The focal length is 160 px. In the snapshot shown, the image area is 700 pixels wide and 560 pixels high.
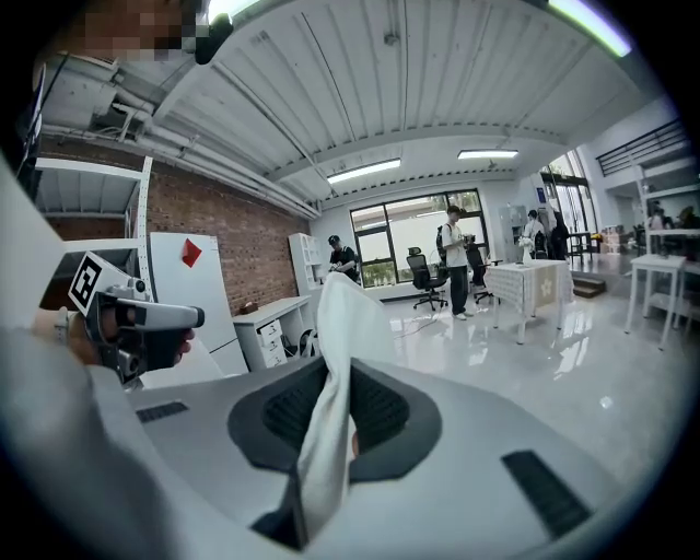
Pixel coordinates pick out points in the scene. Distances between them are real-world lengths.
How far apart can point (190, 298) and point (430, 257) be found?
404.3 cm

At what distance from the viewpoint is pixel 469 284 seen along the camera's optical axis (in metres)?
2.851

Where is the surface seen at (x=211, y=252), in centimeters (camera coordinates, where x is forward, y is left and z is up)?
(98.0, 93.2, 19.0)

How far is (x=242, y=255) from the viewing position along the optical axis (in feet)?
6.247

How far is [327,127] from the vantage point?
1517 millimetres

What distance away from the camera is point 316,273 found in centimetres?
354.8

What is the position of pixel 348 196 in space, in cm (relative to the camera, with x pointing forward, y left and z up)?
(347.1, -12.4, 186.0)

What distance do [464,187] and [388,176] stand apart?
1.867 meters

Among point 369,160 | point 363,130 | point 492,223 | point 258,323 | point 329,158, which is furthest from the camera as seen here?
point 492,223

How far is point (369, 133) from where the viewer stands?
170.0 centimetres

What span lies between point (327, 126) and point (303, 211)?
1775 millimetres

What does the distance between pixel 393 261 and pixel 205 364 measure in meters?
3.707

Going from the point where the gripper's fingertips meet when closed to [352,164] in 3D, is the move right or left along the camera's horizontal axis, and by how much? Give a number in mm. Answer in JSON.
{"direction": "right", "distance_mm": 170}

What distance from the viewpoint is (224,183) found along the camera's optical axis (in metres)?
1.624

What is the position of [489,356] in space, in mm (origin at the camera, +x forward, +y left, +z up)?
(1115, -1329, -701)

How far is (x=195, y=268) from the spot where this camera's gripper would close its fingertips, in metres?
1.206

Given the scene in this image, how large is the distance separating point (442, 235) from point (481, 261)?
1280 mm

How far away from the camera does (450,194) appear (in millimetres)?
3196

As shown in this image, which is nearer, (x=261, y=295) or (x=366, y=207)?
(x=261, y=295)

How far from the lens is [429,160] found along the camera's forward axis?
2.380 meters

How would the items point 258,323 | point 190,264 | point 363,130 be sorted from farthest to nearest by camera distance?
point 363,130 > point 258,323 > point 190,264

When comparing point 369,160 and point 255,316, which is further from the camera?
point 369,160

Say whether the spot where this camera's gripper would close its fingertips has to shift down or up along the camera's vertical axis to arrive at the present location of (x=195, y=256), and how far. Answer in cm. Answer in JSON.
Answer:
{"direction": "up", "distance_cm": 19.6}

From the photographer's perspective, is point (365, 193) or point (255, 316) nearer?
point (255, 316)

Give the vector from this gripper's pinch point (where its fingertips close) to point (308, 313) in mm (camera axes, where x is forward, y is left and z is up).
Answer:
(2306, 503, -467)

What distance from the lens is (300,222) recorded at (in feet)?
11.312

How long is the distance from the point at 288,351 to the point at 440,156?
13.019ft
